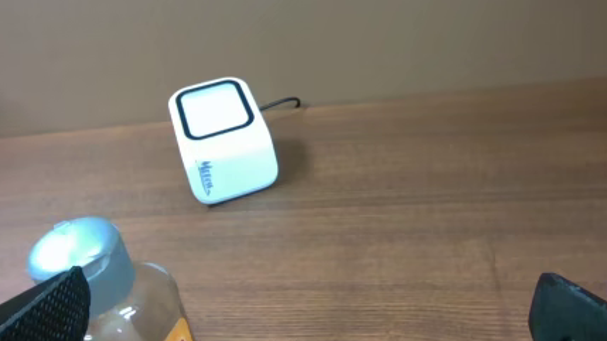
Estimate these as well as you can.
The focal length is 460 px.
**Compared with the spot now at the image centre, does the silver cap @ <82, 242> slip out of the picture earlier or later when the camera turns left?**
Later

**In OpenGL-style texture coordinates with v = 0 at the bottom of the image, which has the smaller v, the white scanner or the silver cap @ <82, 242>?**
The silver cap

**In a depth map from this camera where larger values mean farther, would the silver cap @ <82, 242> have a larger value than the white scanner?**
No

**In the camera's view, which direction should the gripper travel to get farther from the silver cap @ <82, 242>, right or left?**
Right

